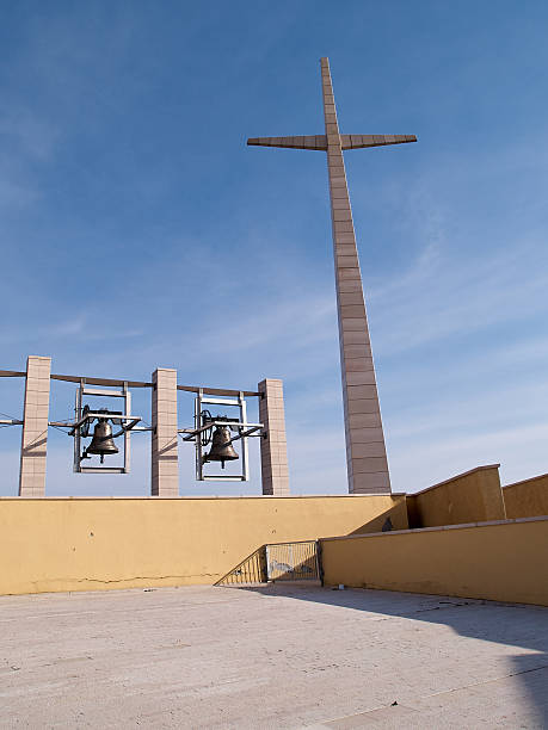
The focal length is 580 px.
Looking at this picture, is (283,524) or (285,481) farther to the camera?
(285,481)

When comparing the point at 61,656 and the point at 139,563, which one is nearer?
the point at 61,656

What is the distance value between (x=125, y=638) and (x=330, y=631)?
2595 mm

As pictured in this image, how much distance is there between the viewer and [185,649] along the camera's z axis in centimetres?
643

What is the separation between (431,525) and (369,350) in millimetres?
6493

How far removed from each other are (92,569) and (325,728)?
12.9m

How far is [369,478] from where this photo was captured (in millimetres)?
19609

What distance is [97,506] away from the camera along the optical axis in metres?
15.6

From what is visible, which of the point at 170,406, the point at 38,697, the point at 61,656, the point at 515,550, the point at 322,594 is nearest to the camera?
the point at 38,697

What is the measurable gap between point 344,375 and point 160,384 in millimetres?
6884

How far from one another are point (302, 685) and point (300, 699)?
0.44 metres

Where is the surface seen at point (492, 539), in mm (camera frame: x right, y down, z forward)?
(3670, 2938, 9688)

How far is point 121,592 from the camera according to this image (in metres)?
14.5

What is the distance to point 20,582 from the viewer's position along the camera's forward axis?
14273 millimetres

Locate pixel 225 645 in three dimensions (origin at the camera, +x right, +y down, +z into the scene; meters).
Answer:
(-0.56, 3.22, 6.61)

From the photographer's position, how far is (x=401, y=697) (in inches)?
166

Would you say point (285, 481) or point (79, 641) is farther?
point (285, 481)

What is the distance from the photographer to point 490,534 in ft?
32.0

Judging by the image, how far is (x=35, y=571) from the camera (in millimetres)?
14477

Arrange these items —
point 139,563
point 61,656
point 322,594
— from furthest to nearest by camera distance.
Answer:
point 139,563 > point 322,594 > point 61,656

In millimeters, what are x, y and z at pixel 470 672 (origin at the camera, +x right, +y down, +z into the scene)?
(1653, 2580, 4840)

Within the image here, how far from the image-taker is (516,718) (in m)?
3.61

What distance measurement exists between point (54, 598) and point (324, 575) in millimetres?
6696
